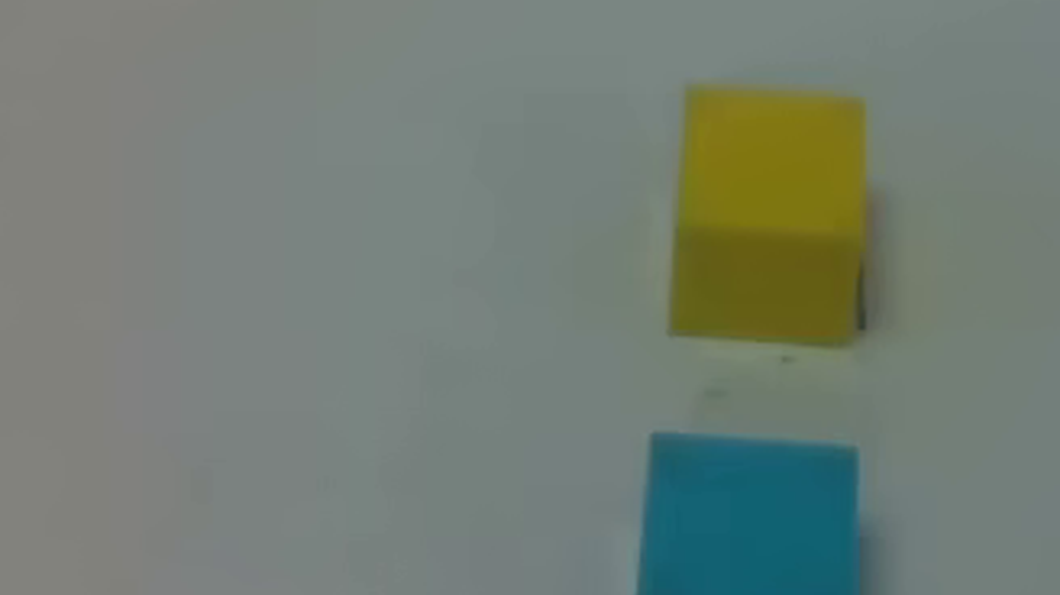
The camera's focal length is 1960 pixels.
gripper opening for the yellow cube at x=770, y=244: 0.038 m
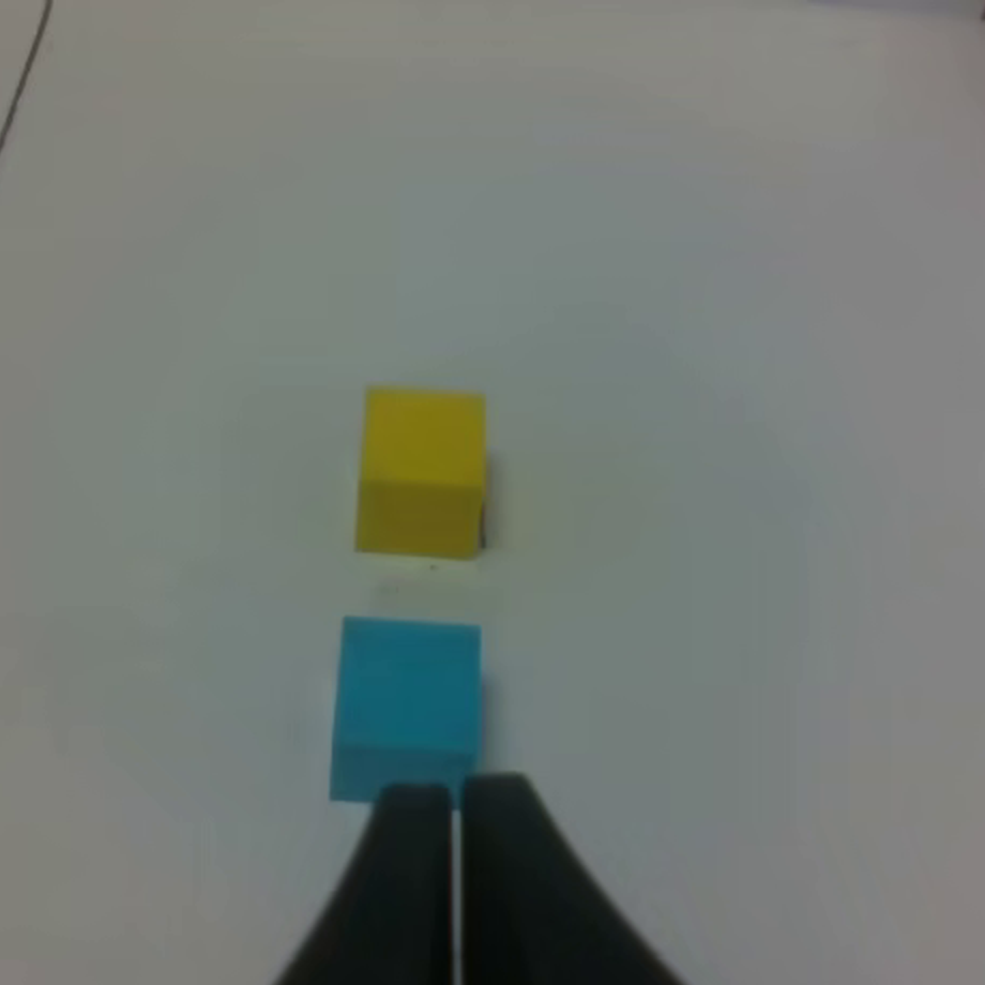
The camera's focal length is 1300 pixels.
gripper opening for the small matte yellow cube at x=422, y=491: 0.038 m
